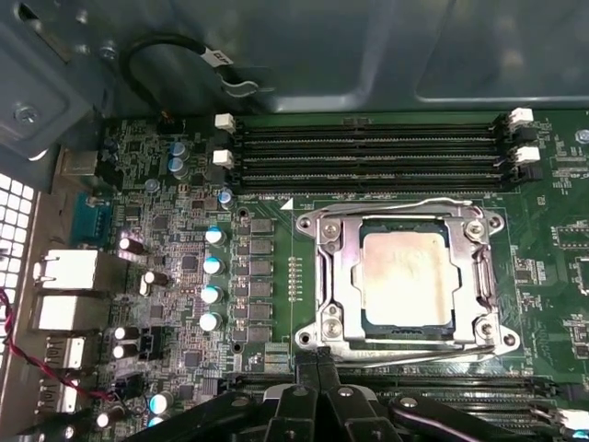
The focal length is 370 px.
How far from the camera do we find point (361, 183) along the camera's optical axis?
7.32 inches

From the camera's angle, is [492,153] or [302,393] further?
[492,153]

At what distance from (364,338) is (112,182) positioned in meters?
0.147

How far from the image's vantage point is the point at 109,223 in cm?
18.9

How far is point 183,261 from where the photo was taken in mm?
182

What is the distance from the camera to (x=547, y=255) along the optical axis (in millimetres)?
176

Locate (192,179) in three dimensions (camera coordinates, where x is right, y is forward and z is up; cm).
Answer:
(-5.3, 19.4, 2.4)

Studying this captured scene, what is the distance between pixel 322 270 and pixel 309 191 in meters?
0.042

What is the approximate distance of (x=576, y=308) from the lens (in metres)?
0.169

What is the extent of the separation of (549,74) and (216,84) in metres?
0.159

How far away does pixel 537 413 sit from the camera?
15.4 centimetres

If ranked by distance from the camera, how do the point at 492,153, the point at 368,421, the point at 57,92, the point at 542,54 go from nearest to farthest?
the point at 368,421, the point at 57,92, the point at 542,54, the point at 492,153

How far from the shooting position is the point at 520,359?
164 millimetres

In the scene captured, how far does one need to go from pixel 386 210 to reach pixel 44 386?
17.5cm

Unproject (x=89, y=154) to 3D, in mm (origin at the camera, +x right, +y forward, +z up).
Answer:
(-97, 173, 34)

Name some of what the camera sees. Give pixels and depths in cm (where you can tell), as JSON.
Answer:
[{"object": "thin wire lever", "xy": [404, 203]}, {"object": "cpu cover", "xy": [335, 276], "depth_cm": 17.3}, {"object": "green motherboard", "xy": [276, 230], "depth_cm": 18.5}]

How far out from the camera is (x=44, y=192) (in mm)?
161

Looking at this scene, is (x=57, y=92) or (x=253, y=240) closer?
(x=57, y=92)
